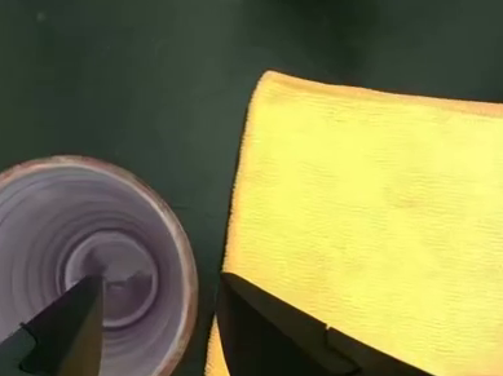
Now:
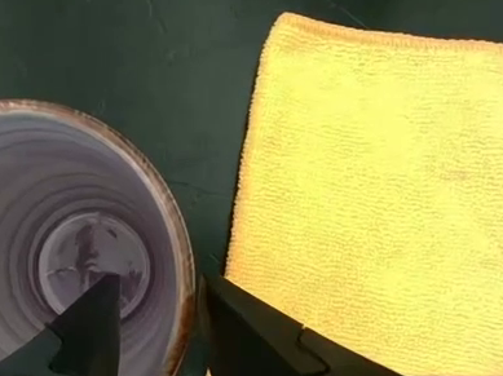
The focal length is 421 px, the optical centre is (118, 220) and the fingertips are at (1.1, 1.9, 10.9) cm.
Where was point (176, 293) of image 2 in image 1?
[182, 298]
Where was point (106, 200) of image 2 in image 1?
[122, 222]
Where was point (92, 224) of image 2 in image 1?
[110, 242]
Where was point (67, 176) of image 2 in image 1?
[92, 205]
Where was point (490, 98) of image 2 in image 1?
[433, 143]
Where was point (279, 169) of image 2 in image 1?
[265, 197]
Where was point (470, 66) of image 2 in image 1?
[417, 116]
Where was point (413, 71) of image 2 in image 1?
[372, 119]
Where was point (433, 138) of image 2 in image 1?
[389, 174]
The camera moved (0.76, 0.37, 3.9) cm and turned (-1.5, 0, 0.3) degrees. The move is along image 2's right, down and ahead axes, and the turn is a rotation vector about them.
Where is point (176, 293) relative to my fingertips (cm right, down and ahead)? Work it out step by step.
In image 1: (182, 298)
Lens distortion: small
Corrected for the turn = (182, 298) rotated by (1.5, 0, -0.3) degrees = (182, 286)
Shift in y = 286 − 293 = -7 px, too small to triangulate
Estimated depth ≈ 9.3 cm
Right of the camera = (x − centre x) × depth ÷ focal length = (176 − 118) × 9.3 ÷ 421 = 1.3 cm
Down from the camera = (y − centre y) × depth ÷ focal length = (293 − 220) × 9.3 ÷ 421 = 1.6 cm
Offset = (right, down, depth) − fingertips = (1.3, 1.6, 9.3) − (1.1, 1.9, 10.9) = (0.2, -0.3, -1.6) cm
Between the fingers? yes
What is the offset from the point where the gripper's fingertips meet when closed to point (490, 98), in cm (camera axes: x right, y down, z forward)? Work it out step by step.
In image 1: (433, 143)
Lens distortion: small
Corrected for the turn = (433, 143) rotated by (1.5, 0, -0.3) degrees = (434, 130)
Shift in x = 434 − 490 = -56 px
Pixels from centre = 434 − 118 = 316 px
Depth = (focal length × move right − pixels from centre × move ahead) ÷ shift = (421 × 0.76 − 316 × 3.9) ÷ (-56) = (319.96 − 1232.4) ÷ (-56) = -912.44 ÷ (-56) = 16.3 cm
Right of the camera ≈ 14.6 cm
Down from the camera ≈ -4.7 cm
Offset = (right, down, depth) − fingertips = (14.6, -4.7, 16.3) − (1.1, 1.9, 10.9) = (13.5, -6.6, 5.4) cm
Between the fingers? no
